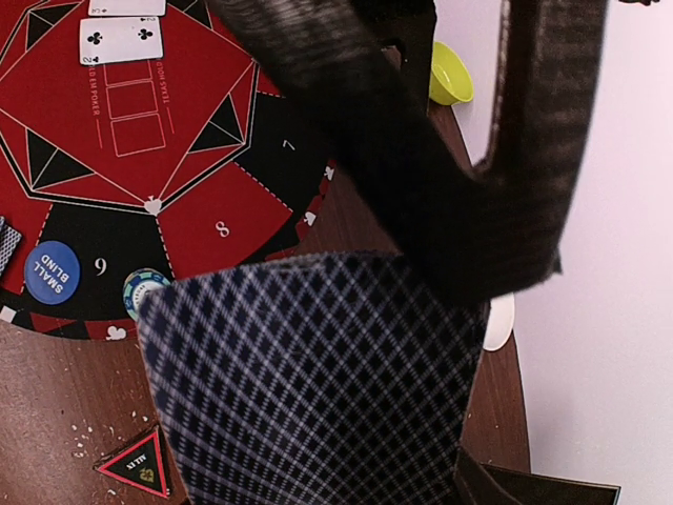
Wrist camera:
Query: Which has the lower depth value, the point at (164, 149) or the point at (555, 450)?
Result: The point at (164, 149)
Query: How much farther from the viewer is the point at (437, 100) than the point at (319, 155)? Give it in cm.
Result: 12.5 cm
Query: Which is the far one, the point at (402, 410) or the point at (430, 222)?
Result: The point at (402, 410)
